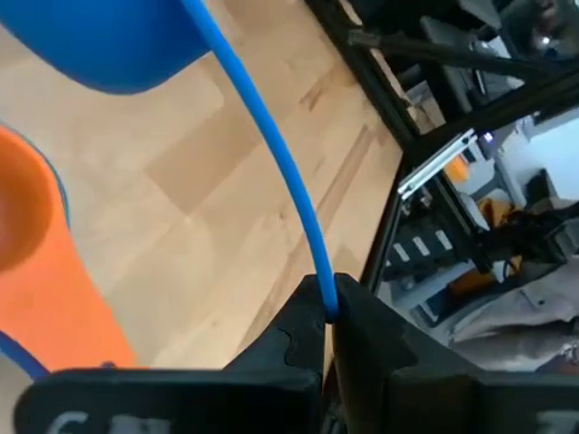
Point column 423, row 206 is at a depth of 74 cm.
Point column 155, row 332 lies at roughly 25 cm from the camera.
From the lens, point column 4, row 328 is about 15 cm away.
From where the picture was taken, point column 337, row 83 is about 58 cm away.
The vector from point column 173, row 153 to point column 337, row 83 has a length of 35 cm.
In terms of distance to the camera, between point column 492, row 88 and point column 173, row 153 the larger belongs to point column 492, row 88.
